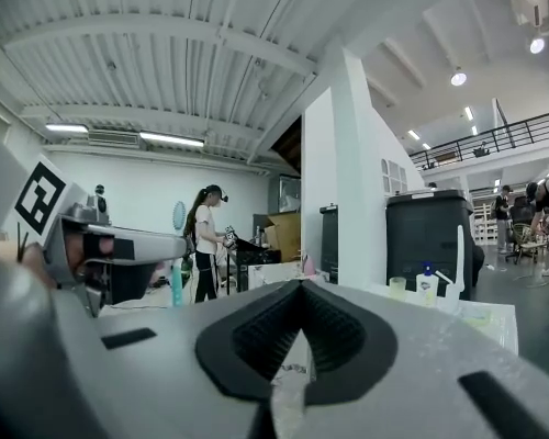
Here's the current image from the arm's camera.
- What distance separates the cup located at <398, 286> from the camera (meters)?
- In camera coordinates, the cup located at <398, 286> has a depth of 0.557 meters.
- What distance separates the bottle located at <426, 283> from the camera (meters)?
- In camera coordinates, the bottle located at <426, 283> has a depth of 0.434 meters.
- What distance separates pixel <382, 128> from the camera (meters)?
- In camera coordinates, pixel <382, 128> has a depth of 2.477 meters.
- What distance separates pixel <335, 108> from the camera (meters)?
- In camera coordinates, pixel <335, 108> has a depth of 1.024 meters.
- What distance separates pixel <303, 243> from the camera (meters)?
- In camera coordinates, pixel <303, 243> has a depth of 1.793 meters.
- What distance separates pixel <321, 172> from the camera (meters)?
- In camera coordinates, pixel <321, 172> has a depth of 1.918 meters.
